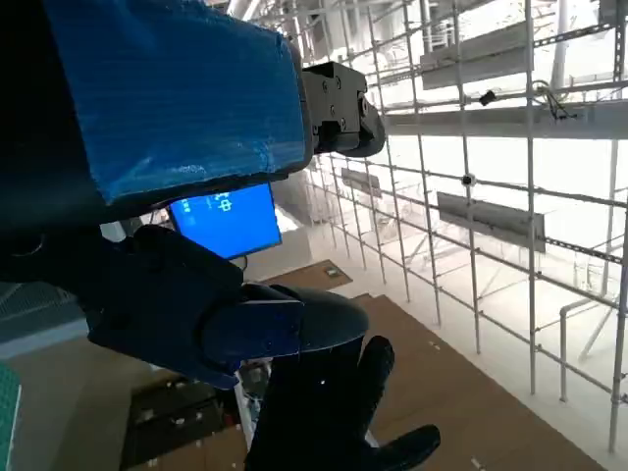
Report the depth value at pixel (583, 24).
Answer:
Roughly 1.80 metres.
How much distance separates the camera from pixel (393, 96)?
Answer:
It's 3.35 metres away.
What's the distance to pixel (175, 402) from the camera position?
Answer:
It's about 2.79 metres away.
how far away is pixel (532, 79) from pixel (393, 96)
Answer:
Best guess: 1.42 metres.
please estimate depth for pixel (578, 400)
Answer:
The camera is 2.30 metres from pixel (578, 400).
Pixel (536, 393) is how far from the camera?
Answer:
Its depth is about 2.41 metres.
depth of pixel (594, 94)
Answer:
It's about 1.85 metres away.
